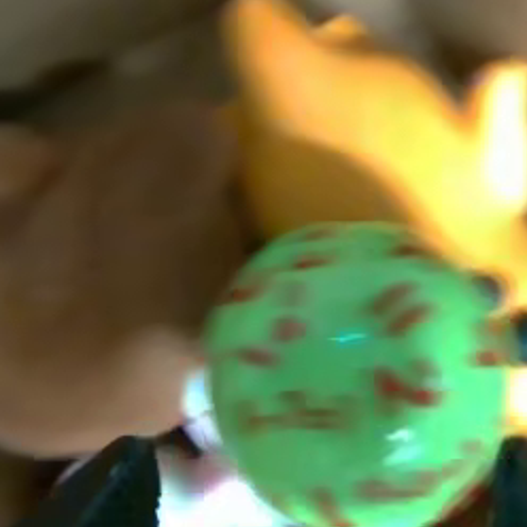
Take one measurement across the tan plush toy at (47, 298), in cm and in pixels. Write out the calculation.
True size ~ 8.0 cm
Edge pixels: (40, 133), (55, 456)
Apparent size = sqrt((55 - 40)**2 + (456 - 133)**2) = 323 px
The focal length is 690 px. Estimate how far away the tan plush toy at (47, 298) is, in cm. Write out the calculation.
Depth = focal length * true size / apparent size = 690 * 8.0 / 323 = 17.1 cm
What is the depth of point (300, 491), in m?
0.120
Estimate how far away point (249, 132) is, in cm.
18.1
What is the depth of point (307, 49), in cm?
17.4
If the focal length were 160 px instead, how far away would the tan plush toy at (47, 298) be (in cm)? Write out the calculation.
Depth = focal length * true size / apparent size = 160 * 8.0 / 323 = 4.0 cm
